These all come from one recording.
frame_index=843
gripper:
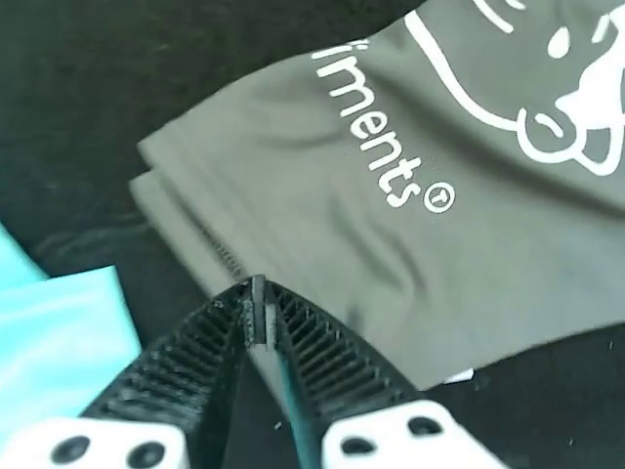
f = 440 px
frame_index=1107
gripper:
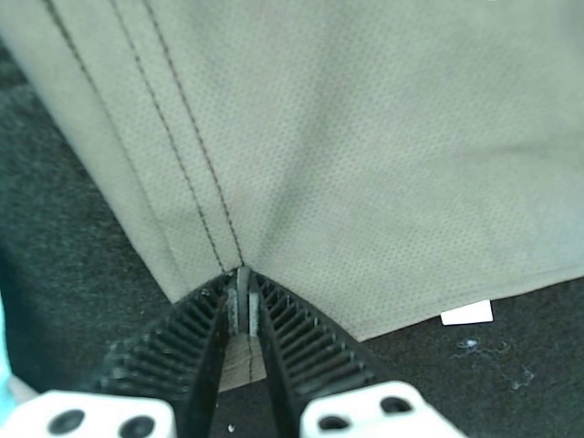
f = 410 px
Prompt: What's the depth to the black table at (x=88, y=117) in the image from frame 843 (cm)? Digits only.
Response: 16.8

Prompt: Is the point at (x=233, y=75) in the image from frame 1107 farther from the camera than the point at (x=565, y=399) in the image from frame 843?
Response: no

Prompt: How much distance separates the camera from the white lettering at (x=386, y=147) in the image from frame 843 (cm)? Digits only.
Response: 17.1

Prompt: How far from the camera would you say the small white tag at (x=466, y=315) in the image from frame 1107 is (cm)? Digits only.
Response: 16.3

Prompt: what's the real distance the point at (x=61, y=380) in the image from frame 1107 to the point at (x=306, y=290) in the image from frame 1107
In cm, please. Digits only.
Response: 10.4

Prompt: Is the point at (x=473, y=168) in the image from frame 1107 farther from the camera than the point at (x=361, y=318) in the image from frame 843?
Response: no

